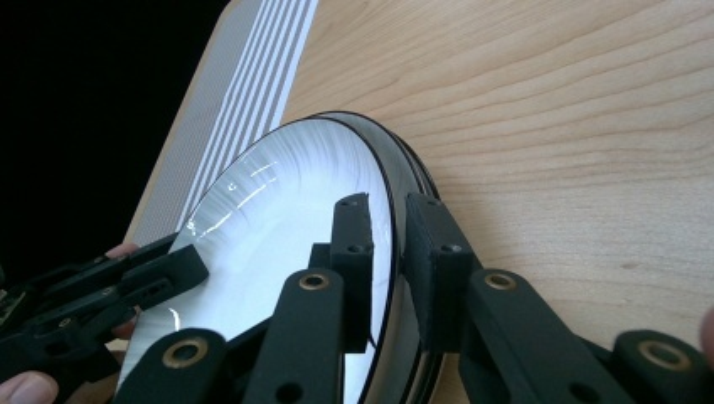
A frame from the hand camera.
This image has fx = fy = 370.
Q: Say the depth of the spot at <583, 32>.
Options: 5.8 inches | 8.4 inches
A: 5.8 inches
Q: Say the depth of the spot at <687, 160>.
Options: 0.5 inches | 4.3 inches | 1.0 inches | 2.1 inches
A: 4.3 inches
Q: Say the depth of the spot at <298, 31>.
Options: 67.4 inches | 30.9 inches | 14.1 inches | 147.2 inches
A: 14.1 inches
